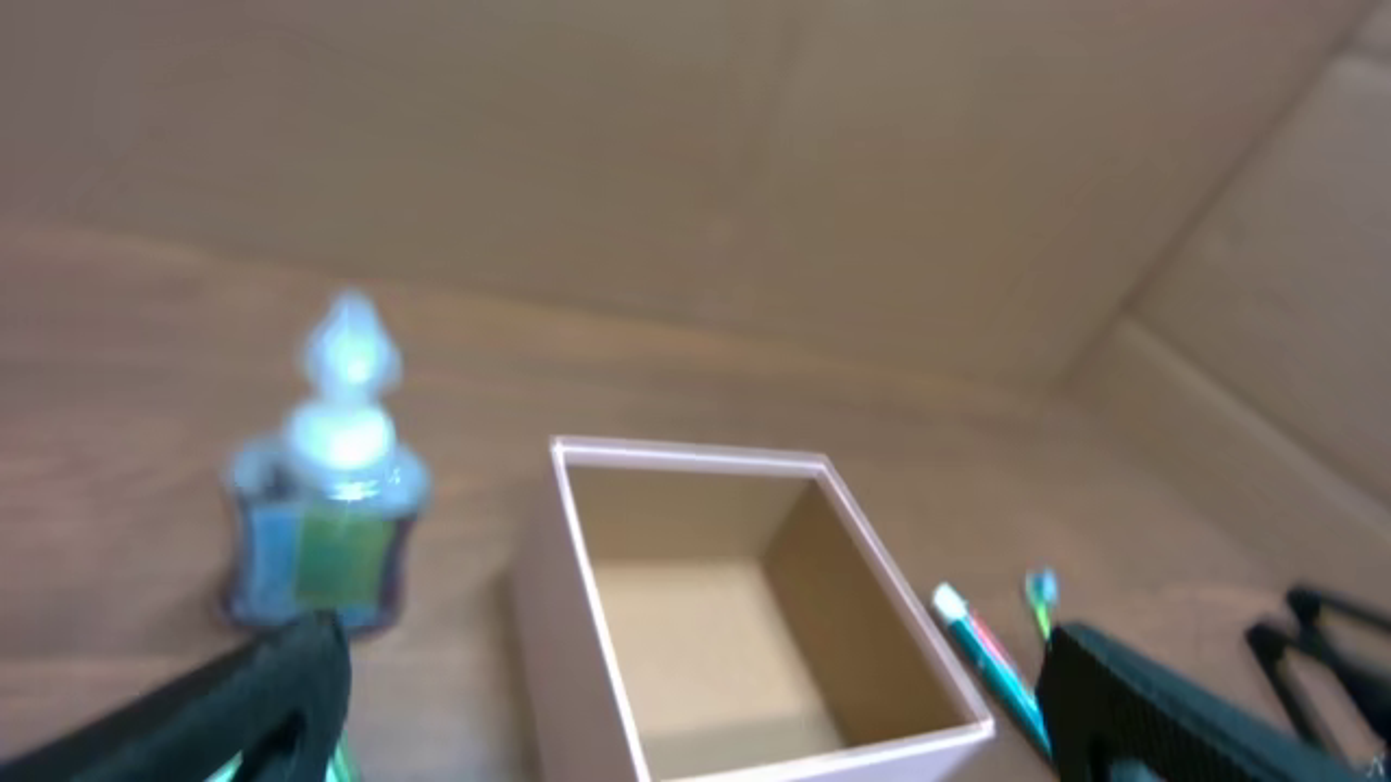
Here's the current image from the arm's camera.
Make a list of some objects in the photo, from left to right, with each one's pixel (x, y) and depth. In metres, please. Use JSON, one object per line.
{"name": "clear glass bottle", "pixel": [327, 505], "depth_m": 0.297}
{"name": "white rectangular box", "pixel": [687, 611], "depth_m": 0.456}
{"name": "teal and white marker", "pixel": [979, 646], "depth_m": 0.521}

